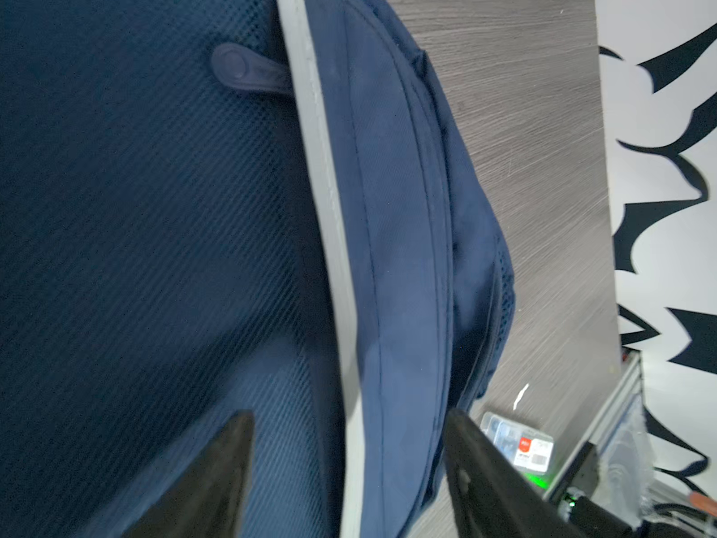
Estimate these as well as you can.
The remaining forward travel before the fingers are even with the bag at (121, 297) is 0.009 m.
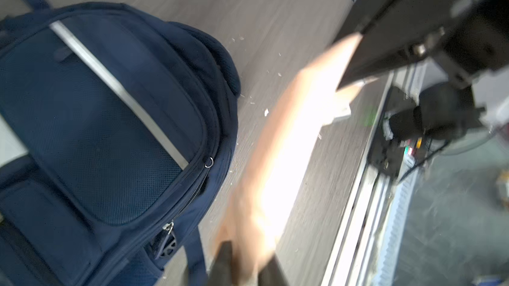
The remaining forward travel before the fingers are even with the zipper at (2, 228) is 0.075 m.
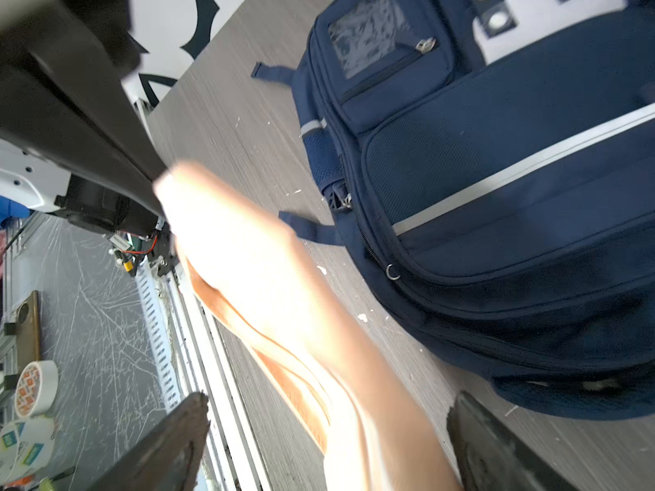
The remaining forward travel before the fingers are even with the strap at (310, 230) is 0.267 m.
